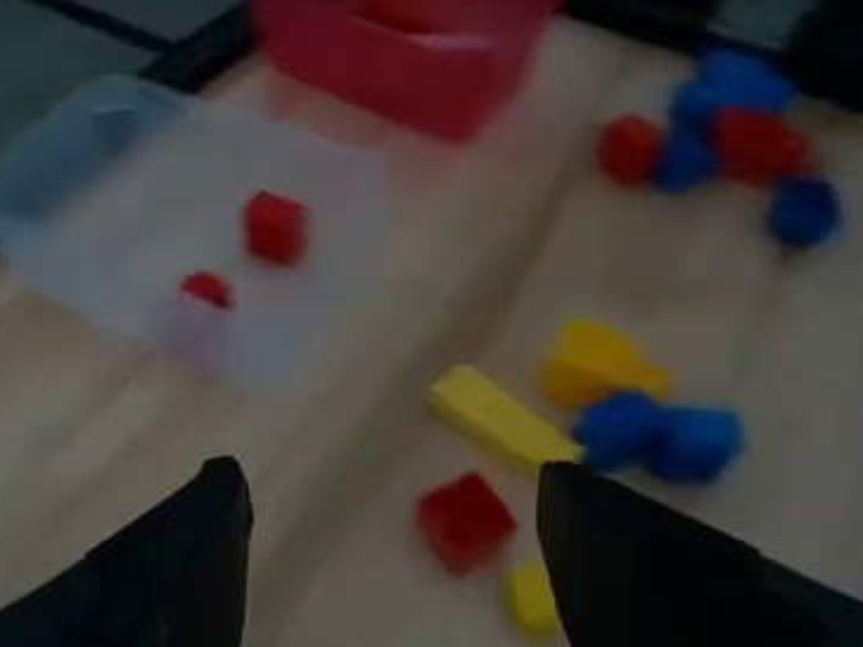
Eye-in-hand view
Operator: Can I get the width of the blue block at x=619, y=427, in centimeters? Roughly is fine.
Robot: Around 4 centimeters across.
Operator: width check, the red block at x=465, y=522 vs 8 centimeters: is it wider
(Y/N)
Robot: N
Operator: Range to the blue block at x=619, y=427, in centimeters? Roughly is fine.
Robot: Estimated at 34 centimeters.
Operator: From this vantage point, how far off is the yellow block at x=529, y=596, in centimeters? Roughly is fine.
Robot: Roughly 31 centimeters.
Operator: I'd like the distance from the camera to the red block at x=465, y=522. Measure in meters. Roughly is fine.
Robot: 0.32 meters from the camera.
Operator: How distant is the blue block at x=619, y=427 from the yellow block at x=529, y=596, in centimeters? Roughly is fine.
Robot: About 9 centimeters apart.
